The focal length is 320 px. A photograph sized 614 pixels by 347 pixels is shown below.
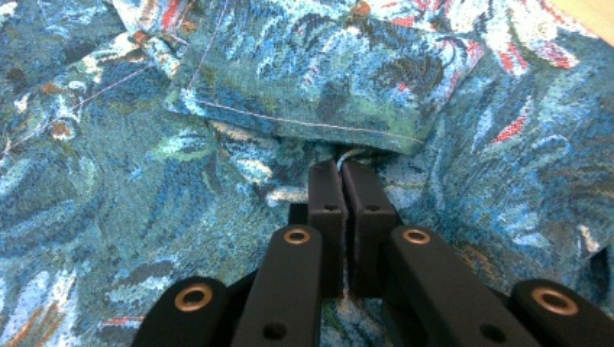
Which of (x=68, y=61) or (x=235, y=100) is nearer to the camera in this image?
(x=235, y=100)

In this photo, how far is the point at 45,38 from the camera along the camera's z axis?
150 millimetres

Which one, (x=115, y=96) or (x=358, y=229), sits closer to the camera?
(x=358, y=229)

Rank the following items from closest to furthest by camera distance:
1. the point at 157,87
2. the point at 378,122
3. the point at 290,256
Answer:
the point at 290,256
the point at 378,122
the point at 157,87

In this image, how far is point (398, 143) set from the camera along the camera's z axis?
10.3 centimetres

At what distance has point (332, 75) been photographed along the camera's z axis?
126 millimetres

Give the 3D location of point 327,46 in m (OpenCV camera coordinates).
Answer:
(0.008, -0.049, 0.122)

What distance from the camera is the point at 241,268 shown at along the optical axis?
0.095m

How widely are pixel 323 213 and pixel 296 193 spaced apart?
36 mm

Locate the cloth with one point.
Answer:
[109, 180]

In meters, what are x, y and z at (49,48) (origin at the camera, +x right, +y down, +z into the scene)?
(-0.122, -0.060, 0.149)

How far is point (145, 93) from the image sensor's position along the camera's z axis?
5.46 inches

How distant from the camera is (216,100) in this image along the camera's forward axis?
12.5 centimetres

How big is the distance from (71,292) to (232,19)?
4.60 inches

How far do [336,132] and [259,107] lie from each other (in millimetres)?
32

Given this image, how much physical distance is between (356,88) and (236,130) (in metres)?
0.050

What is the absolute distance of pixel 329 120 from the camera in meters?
0.112

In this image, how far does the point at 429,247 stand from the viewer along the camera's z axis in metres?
0.069
